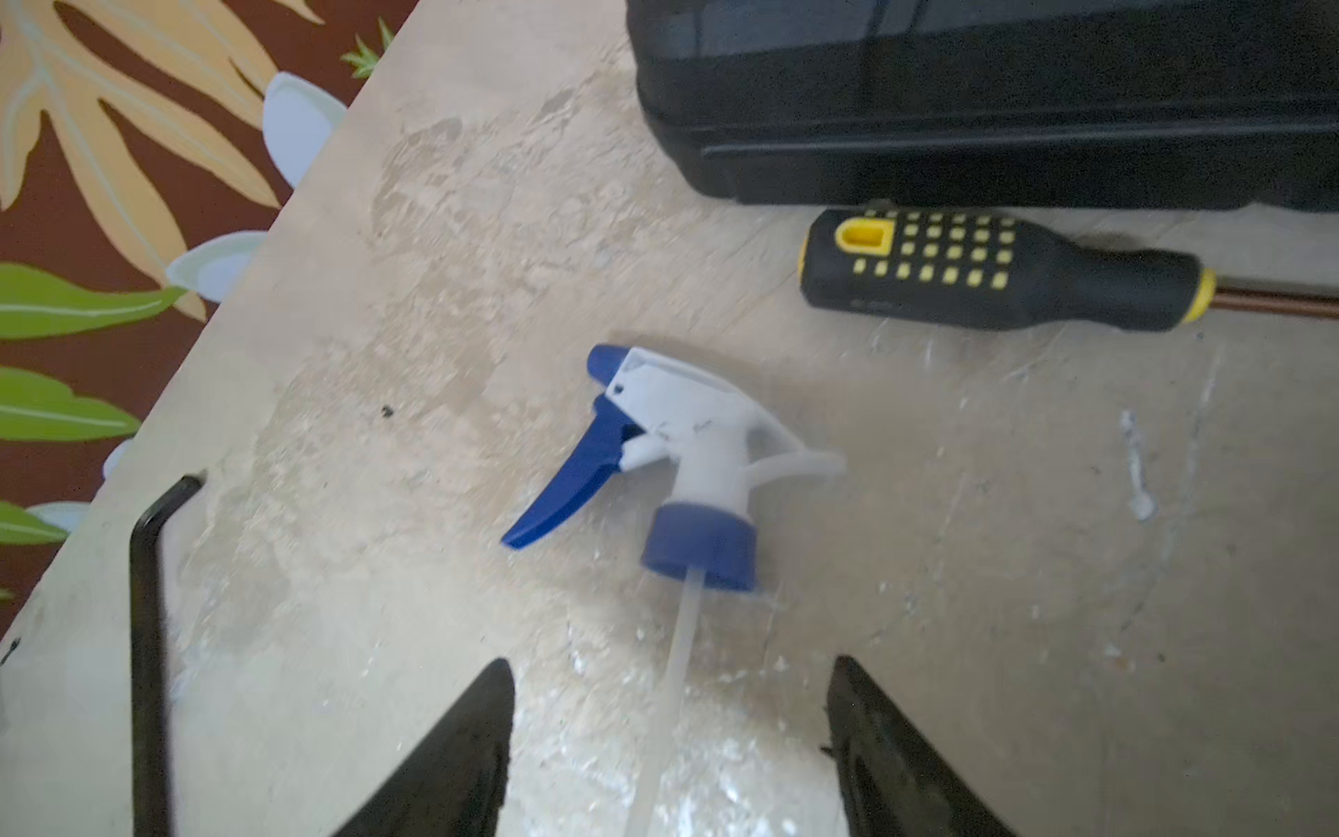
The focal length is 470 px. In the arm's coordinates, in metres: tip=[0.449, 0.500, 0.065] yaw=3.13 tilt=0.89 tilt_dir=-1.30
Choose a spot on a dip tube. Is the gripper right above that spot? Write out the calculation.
Dip tube: pixel (678, 653)
Spot straight below the gripper: (721, 666)
Gap right in the image ≈ -0.013 m
Gap up in the image ≈ 0.002 m
Image right, in the arm's axes = (cos(yaw), sin(yaw)) = (cos(3.13), sin(3.13)) = (-1.000, 0.012)
Image up, in the arm's axes = (-sin(yaw), cos(yaw)) = (-0.012, -1.000)
Move = gap right × image right + gap up × image up = -0.013 × (-1.000, 0.012) + 0.002 × (-0.012, -1.000) = (0.013, -0.002) m
Target = tip + move = (0.449, 0.500) + (0.013, -0.002) = (0.462, 0.498) m
Length of the move = √(0.013² + (-0.002)²) = 0.013 m
Lined up (within 0.02 m)? 0.013 < 0.02, so yes
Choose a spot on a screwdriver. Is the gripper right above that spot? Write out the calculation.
Screwdriver: pixel (999, 266)
Spot straight below the gripper: (721, 666)
Gap right in the image ≈ 0.082 m
Gap up in the image ≈ 0.089 m
Image right, in the arm's axes = (cos(yaw), sin(yaw)) = (cos(3.13), sin(3.13)) = (-1.000, 0.012)
Image up, in the arm's axes = (-sin(yaw), cos(yaw)) = (-0.012, -1.000)
Move = gap right × image right + gap up × image up = 0.082 × (-1.000, 0.012) + 0.089 × (-0.012, -1.000) = (-0.083, -0.088) m
Target = tip + move = (0.449, 0.500) + (-0.083, -0.088) = (0.366, 0.412) m
Length of the move = √((-0.083)² + (-0.088)²) = 0.121 m
Lined up (within 0.02 m)? 0.121 ≥ 0.02, so no
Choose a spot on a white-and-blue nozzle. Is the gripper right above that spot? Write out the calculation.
White-and-blue nozzle: pixel (688, 434)
Spot straight below the gripper: (721, 666)
Gap right in the image ≈ -0.003 m
Gap up in the image ≈ 0.060 m
Image right, in the arm's axes = (cos(yaw), sin(yaw)) = (cos(3.13), sin(3.13)) = (-1.000, 0.012)
Image up, in the arm's axes = (-sin(yaw), cos(yaw)) = (-0.012, -1.000)
Move = gap right × image right + gap up × image up = -0.003 × (-1.000, 0.012) + 0.060 × (-0.012, -1.000) = (0.002, -0.060) m
Target = tip + move = (0.449, 0.500) + (0.002, -0.060) = (0.451, 0.440) m
Length of the move = √(0.002² + (-0.060)²) = 0.060 m
Lined up (within 0.02 m)? 0.060 ≥ 0.02, so no
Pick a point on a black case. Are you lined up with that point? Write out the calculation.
Black case: pixel (978, 95)
Spot straight below the gripper: (721, 666)
Gap right in the image ≈ 0.078 m
Gap up in the image ≈ 0.117 m
Image right, in the arm's axes = (cos(yaw), sin(yaw)) = (cos(3.13), sin(3.13)) = (-1.000, 0.012)
Image up, in the arm's axes = (-sin(yaw), cos(yaw)) = (-0.012, -1.000)
Move = gap right × image right + gap up × image up = 0.078 × (-1.000, 0.012) + 0.117 × (-0.012, -1.000) = (-0.079, -0.116) m
Target = tip + move = (0.449, 0.500) + (-0.079, -0.116) = (0.370, 0.384) m
Length of the move = √((-0.079)² + (-0.116)²) = 0.140 m
Lined up (within 0.02 m)? 0.140 ≥ 0.02, so no
